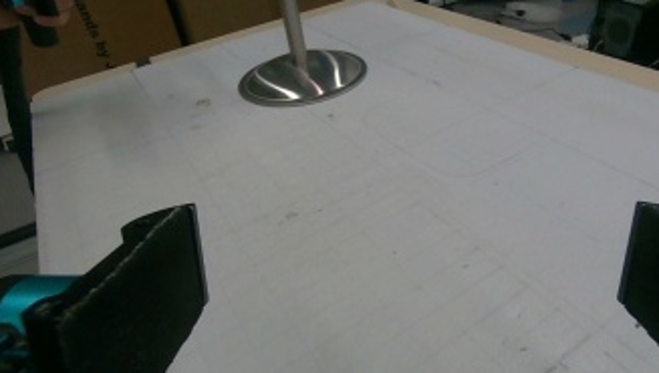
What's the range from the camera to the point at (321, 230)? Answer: 29.8 centimetres
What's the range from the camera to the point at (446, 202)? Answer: 30.0 centimetres
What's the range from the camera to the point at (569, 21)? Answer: 219.9 centimetres
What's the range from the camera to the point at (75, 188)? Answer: 39.3 centimetres
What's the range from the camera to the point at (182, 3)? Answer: 134.6 centimetres
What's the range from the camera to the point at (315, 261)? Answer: 27.6 centimetres
